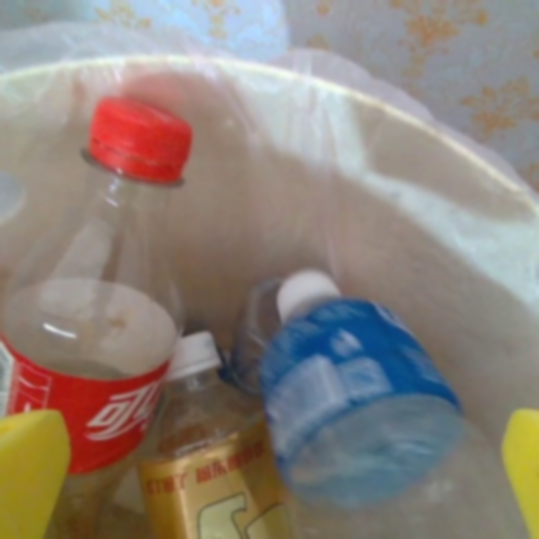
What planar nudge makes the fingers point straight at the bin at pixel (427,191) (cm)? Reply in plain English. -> That's 4.6 centimetres to the right and 3.2 centimetres up.
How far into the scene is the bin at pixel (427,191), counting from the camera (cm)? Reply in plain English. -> I'd say 14.3 centimetres.
